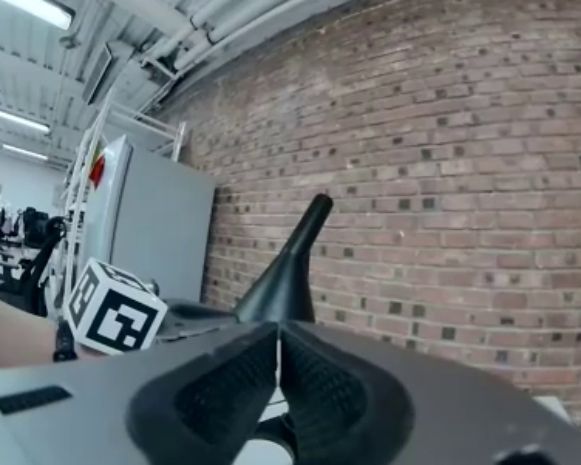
Work out how far pixel x=282, y=91 is from the camera's viewpoint. Tell me briefly.
Answer:
Seen from the camera, pixel x=282, y=91 lies at a depth of 1.125 metres.
what is distance of pixel x=190, y=247 to the camera
Tell me briefly.
Answer:
Seen from the camera, pixel x=190, y=247 lies at a depth of 1.135 metres.
What's the distance from my viewpoint to pixel x=127, y=269? Tell me briefly.
Answer:
From where the picture was taken, pixel x=127, y=269 is about 0.864 metres away.
Range to pixel x=348, y=65? Tell me briefly.
Answer:
The distance from the camera to pixel x=348, y=65 is 0.912 metres.
What's the as-the-crow-flies distance from pixel x=282, y=91 to pixel x=309, y=62? Tell me briefly.
Answer:
The segment joining pixel x=282, y=91 and pixel x=309, y=62 has a length of 0.220 metres.
Figure out whether pixel x=309, y=62 or pixel x=105, y=64 is nearer the camera. Tell me briefly.
Answer:
Between pixel x=105, y=64 and pixel x=309, y=62, the one that comes first in depth is pixel x=309, y=62.
